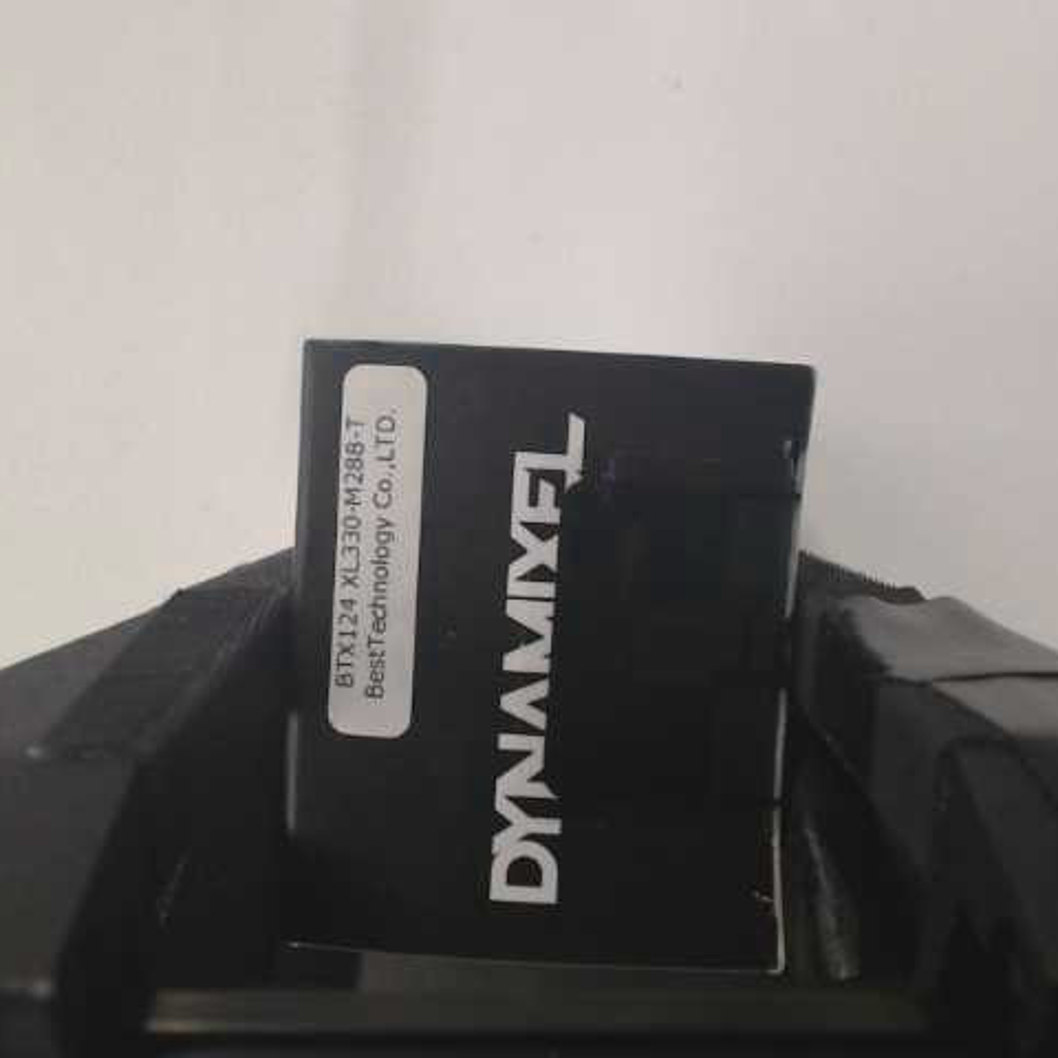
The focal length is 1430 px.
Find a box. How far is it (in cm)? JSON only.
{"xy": [545, 560], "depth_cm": 13.2}
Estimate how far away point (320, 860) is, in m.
0.135
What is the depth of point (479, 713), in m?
0.134
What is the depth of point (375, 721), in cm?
13.5
